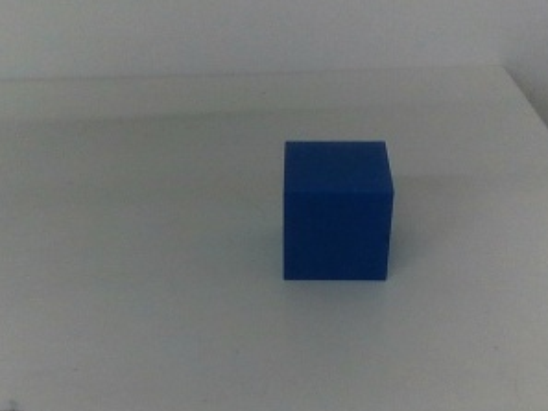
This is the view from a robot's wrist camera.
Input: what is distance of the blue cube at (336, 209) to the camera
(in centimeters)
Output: I'd say 36.9 centimeters.
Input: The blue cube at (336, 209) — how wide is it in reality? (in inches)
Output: About 1.9 inches.
